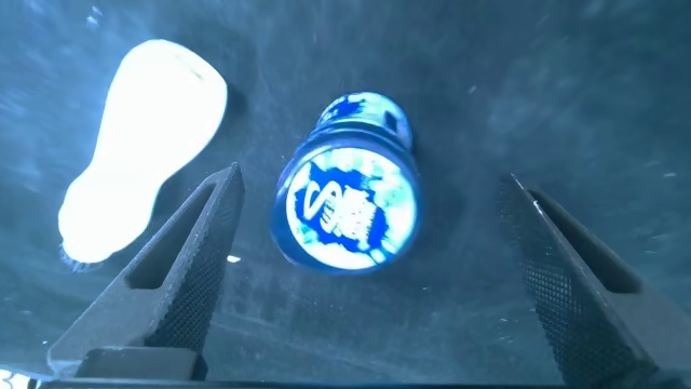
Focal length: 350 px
Prompt: Is the width of the blue-lidded jar near column 347, row 205 above 0.06m?
Response: no

Prompt: Which is nearest the camera out of the white bottle near column 164, row 111 and the blue-lidded jar near column 347, row 205?
Response: the blue-lidded jar

